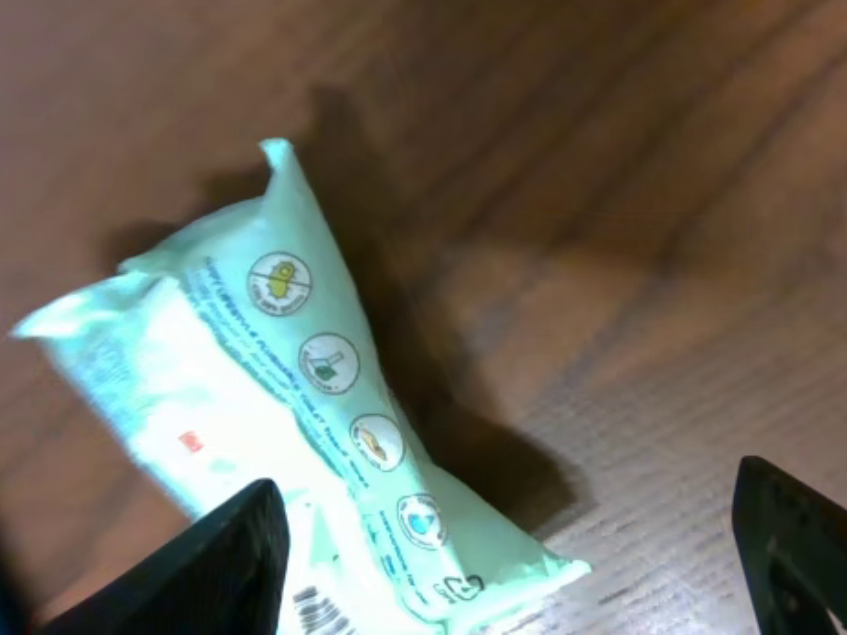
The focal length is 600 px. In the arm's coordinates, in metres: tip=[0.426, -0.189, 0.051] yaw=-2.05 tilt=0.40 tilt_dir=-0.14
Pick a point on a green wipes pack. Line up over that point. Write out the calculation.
Green wipes pack: at (257, 341)
Going straight down, the gripper lands at: (525, 427)
Gap right in the picture ≈ -0.051 m
Gap up in the picture ≈ 0.025 m
Picture right, in the arm's axes = (cos(yaw), sin(yaw)) = (cos(-2.05), sin(-2.05)) = (-0.461, -0.887)
Picture up, in the arm's axes = (-sin(yaw), cos(yaw)) = (0.887, -0.461)
Move = gap right × picture right + gap up × picture up = -0.051 × (-0.461, -0.887) + 0.025 × (0.887, -0.461) = (0.046, 0.034) m
New position = tip + move = (0.426, -0.189) + (0.046, 0.034) = (0.472, -0.155) m
Length of the move = √(0.046² + 0.034²) = 0.057 m
Lined up already (within 0.02 m)? 0.057 ≥ 0.02, so no
